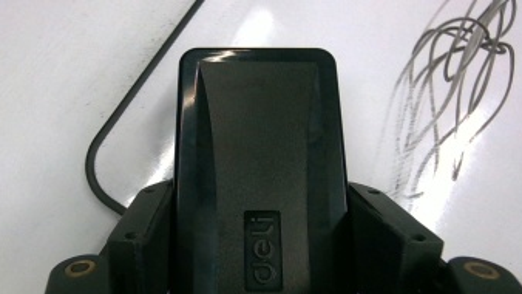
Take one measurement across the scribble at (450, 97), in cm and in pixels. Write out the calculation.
Actual span ≈ 3.8 cm
Opposite edges: (401, 72), (492, 118)
Span in pixels = sqrt((492 - 401)^2 + (118 - 72)^2) = 102 px
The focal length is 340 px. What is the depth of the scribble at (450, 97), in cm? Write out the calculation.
Depth = focal length * actual span / span in pixels = 340 * 3.8 / 102 = 12.7 cm
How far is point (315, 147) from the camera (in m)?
0.086
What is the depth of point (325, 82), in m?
0.090
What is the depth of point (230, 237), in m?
0.080
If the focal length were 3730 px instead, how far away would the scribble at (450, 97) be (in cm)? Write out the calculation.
Depth = focal length * actual span / span in pixels = 3730 * 3.8 / 102 = 139.0 cm
